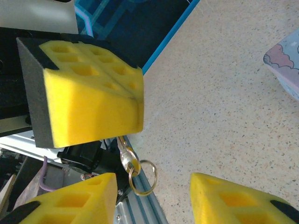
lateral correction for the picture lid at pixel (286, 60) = right
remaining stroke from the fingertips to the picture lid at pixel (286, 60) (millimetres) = 144
